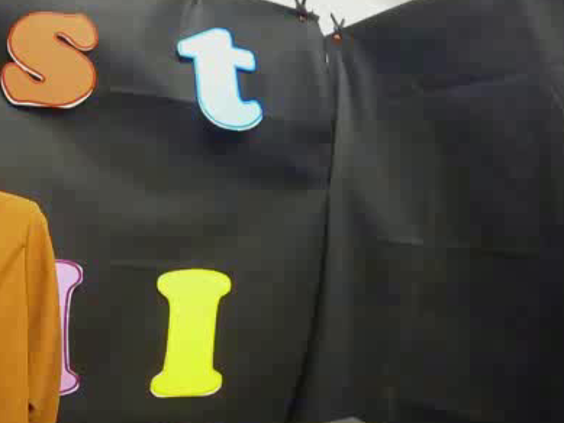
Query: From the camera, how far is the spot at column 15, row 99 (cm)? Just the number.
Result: 78.9
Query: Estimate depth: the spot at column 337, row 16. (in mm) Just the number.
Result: 1363
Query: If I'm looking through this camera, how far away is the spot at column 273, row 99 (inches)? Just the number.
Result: 44.3
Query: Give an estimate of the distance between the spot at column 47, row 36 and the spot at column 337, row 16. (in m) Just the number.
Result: 0.889
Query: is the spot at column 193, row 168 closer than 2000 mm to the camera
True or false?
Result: True
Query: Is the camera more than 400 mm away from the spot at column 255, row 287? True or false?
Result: True
